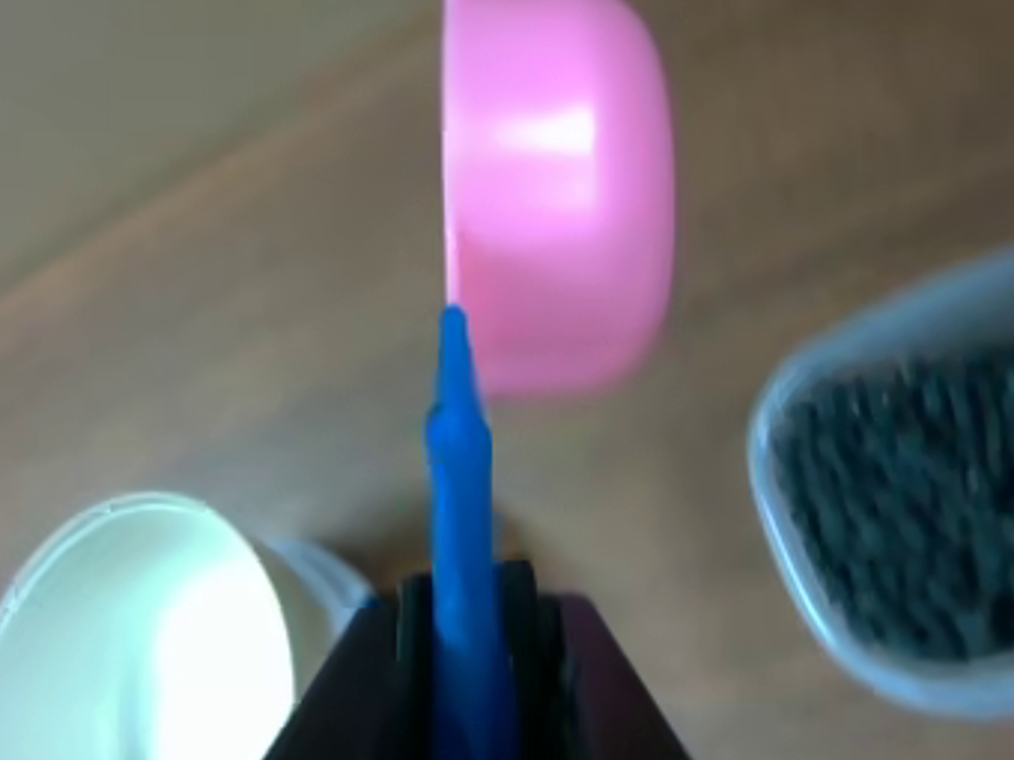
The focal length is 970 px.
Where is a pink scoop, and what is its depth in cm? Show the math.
Pixel: (562, 213)
Endpoints: (445, 181), (672, 181)
Span in the image = 672 - 445 = 227 px
True span ~ 3.4 cm
Depth = focal length * true span / span in the image = 970 * 3.4 / 227 = 14.5 cm
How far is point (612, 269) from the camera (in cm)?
13.9
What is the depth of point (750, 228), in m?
0.422
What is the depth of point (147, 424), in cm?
54.7
